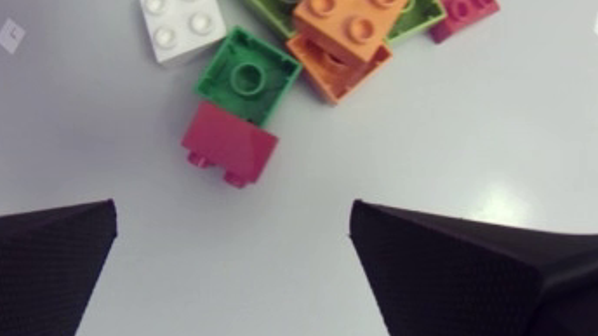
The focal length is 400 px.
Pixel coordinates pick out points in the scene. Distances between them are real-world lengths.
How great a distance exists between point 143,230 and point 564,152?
21.8cm

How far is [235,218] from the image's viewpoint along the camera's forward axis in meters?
0.175

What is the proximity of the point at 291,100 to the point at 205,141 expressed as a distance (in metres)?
0.048

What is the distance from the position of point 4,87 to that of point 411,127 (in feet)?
0.691

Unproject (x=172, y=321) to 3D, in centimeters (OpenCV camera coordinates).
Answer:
(-5.8, 7.7, 17.7)

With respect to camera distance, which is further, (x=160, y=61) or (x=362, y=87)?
(x=362, y=87)

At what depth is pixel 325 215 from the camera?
176 millimetres

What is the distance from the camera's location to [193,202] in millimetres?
174

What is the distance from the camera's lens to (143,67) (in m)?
0.169

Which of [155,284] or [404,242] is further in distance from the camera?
[155,284]

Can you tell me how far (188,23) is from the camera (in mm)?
150

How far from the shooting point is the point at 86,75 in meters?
0.169

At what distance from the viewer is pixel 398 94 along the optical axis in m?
0.174

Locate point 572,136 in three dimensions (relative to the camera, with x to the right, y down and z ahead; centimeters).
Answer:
(15.1, -1.0, 17.9)

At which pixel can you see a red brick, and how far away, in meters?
[230,141], 0.142 meters

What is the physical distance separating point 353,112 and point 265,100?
41mm

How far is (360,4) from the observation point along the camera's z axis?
0.422 feet
